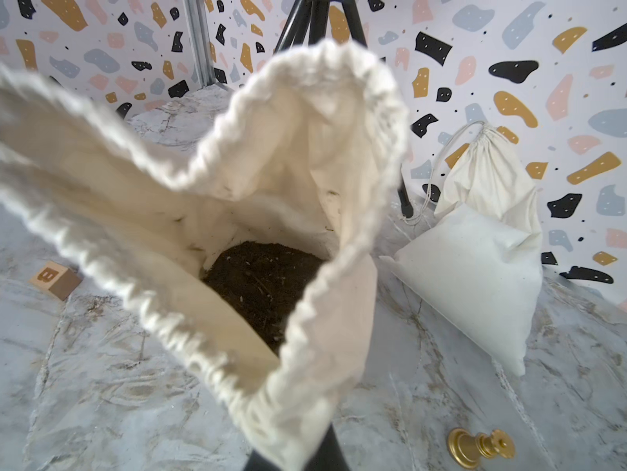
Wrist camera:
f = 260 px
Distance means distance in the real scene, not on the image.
(1) Distance between point column 13, row 291 and point column 408, row 438 please
Solution: That's roughly 488mm.
(2) Please tell me the depth of point column 13, row 291 as seen from the camera.
Solution: Roughly 303mm from the viewpoint.
(3) is point column 609, row 411 more distant from the lens than point column 122, row 74
Answer yes or no.
Solution: No.
